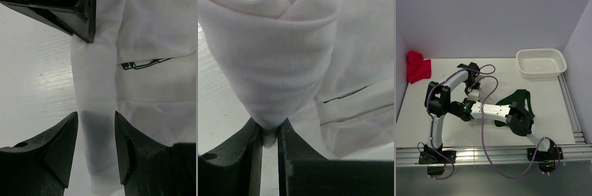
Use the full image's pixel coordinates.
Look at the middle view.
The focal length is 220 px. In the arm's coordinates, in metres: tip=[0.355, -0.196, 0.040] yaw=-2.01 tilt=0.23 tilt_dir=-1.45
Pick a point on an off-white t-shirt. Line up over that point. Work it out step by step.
Off-white t-shirt: at (270, 56)
Going straight down, the gripper lands at: (271, 116)
Offset right in the picture ≈ 0.002 m
Offset up in the picture ≈ 0.045 m
Picture right, in the arm's axes = (cos(yaw), sin(yaw)) = (cos(-2.01), sin(-2.01)) = (-0.425, -0.905)
Picture up, in the arm's axes = (-sin(yaw), cos(yaw)) = (0.905, -0.425)
Move = offset right × picture right + offset up × picture up = 0.002 × (-0.425, -0.905) + 0.045 × (0.905, -0.425) = (0.040, -0.021) m
Target = tip + move = (0.355, -0.196) + (0.040, -0.021) = (0.395, -0.217) m
Distance to move = √(0.040² + (-0.021)²) = 0.045 m
Lined up already (within 0.02 m)? 0.045 ≥ 0.02, so no
